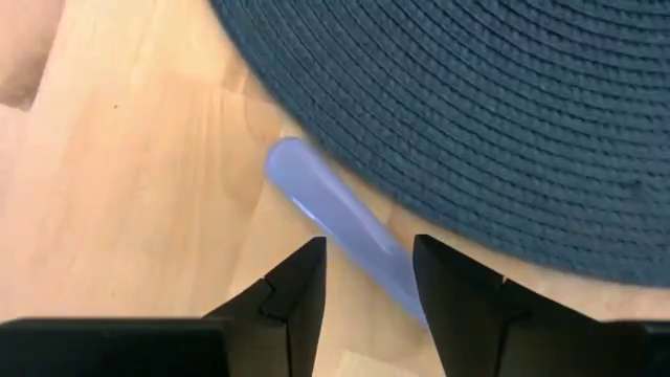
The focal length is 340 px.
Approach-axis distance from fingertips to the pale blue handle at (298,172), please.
1.6 cm
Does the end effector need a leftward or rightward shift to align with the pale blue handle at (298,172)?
Left
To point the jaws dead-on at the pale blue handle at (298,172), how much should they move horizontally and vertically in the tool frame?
Left 2.3 cm and up 2.0 cm
